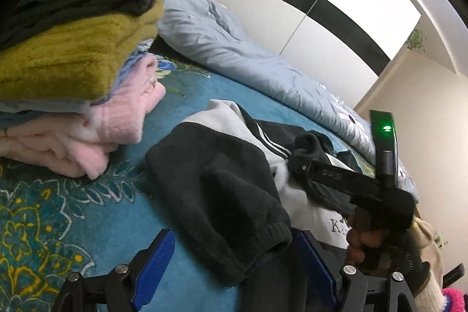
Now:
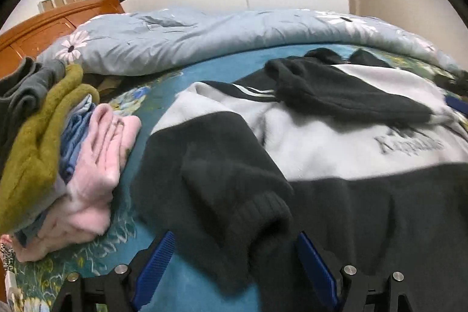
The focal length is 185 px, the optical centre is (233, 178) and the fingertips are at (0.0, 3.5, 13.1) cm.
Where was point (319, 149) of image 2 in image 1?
[300, 209]
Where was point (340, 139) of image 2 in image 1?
[311, 209]
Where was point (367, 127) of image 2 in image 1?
[328, 210]
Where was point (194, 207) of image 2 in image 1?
[207, 205]
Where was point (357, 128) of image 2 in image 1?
[322, 208]
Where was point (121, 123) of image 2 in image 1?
[153, 85]
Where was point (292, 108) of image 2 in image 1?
[290, 171]
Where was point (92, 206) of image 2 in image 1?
[101, 146]
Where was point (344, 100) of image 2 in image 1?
[322, 184]
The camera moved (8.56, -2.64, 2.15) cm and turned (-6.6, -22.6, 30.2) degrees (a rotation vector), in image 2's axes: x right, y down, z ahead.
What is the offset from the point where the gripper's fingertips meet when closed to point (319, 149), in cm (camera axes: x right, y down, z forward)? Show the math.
Match in image 1: (300, 209)
Lens distortion: small
With the camera's turn undone = (300, 209) rotated by (6.6, 22.6, -30.2) degrees = (402, 123)
Disparity in x = 402 − 319 = 83 px
Pixels from centre = 402 − 233 = 169 px
Depth = (focal length × move right − pixels from centre × move ahead) / disparity = (185 × 8.56 − 169 × 2.15) / 83 = (1583.6 − 363.35) / 83 = 1220.25 / 83 = 14.7 cm
Right of the camera ≈ 7.4 cm
Down from the camera ≈ -2.6 cm
Offset = (right, down, depth) − fingertips = (7.4, -2.6, 14.7) − (0.0, 3.5, 13.1) = (7.4, -6.1, 1.6) cm
If I closed now, would that point be between the fingertips? no
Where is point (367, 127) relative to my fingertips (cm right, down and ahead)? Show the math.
Match in image 1: (328, 210)
Lens distortion: too large to triangulate
Depth by eye ≈ 16.2 cm
Right of the camera ≈ 15.0 cm
Down from the camera ≈ -5.7 cm
Offset = (right, down, depth) − fingertips = (15.0, -5.7, 16.2) − (0.0, 3.5, 13.1) = (15.0, -9.2, 3.1) cm
If I closed now, would that point be between the fingertips? no
